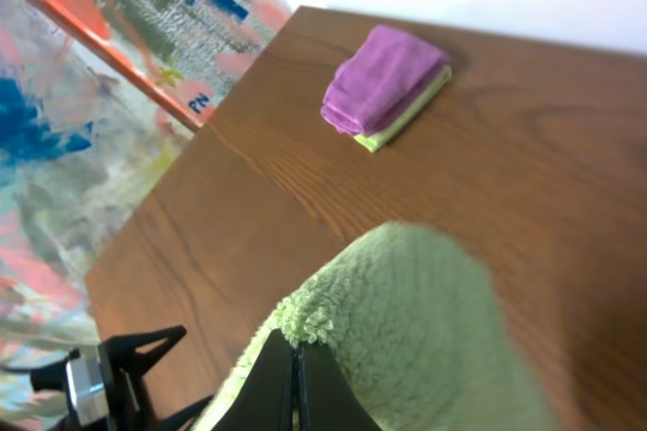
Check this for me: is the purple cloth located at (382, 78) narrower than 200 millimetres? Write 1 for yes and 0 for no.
1
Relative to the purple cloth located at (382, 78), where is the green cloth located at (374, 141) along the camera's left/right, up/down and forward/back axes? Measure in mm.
5 millimetres left, 79 millimetres down, 32 millimetres forward
